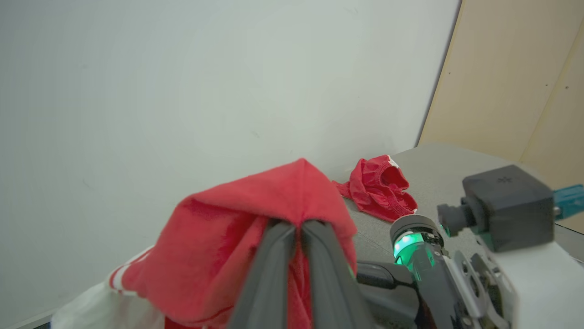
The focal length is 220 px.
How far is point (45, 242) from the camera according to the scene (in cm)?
45.5

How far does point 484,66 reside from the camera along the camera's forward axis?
3.784ft

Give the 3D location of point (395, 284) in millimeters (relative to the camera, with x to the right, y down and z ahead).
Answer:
(71, 75, 150)

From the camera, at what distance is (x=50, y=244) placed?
1.519 feet

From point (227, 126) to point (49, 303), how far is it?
0.618 metres

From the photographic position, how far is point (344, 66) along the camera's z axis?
0.870m

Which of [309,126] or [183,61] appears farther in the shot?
[309,126]

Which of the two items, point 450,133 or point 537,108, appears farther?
point 450,133

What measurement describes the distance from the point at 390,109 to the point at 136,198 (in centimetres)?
123.9

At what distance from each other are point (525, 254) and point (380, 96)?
115.9cm

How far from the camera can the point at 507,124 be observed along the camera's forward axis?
45.23 inches

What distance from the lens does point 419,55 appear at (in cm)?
123.2

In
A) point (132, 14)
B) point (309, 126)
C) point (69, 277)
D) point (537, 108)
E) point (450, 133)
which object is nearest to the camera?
point (132, 14)

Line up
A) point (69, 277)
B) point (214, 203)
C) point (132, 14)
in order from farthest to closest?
point (69, 277) > point (132, 14) > point (214, 203)

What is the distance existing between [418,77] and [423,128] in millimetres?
479

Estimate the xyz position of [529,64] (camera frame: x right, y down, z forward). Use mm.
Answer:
(1172, -547, 1014)

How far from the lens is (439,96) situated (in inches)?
53.69

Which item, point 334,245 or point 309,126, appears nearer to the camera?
point 334,245

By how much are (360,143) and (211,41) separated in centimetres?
85.4

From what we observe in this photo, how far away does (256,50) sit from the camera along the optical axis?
61.7 cm

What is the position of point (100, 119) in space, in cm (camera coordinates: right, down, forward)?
(-39.9, -11.6, 45.0)

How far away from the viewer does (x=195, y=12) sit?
0.490 meters

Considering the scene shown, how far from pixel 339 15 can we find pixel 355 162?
67.8 cm
